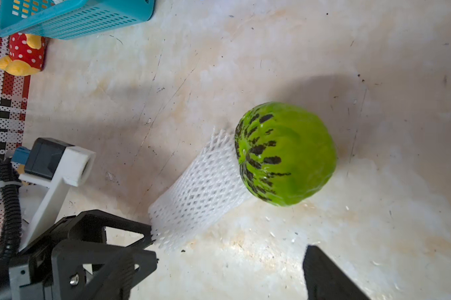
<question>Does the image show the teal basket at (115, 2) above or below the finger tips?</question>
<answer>above</answer>
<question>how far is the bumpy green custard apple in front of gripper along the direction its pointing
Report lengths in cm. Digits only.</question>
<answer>6.6</answer>
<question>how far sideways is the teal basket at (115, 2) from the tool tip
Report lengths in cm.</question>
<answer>left 12.5</answer>
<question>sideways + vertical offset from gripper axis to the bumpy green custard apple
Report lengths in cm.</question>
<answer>right 4.4 and up 2.0</answer>
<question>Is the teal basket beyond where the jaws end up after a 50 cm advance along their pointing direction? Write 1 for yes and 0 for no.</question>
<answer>0</answer>
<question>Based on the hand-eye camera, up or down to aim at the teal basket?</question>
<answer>up</answer>
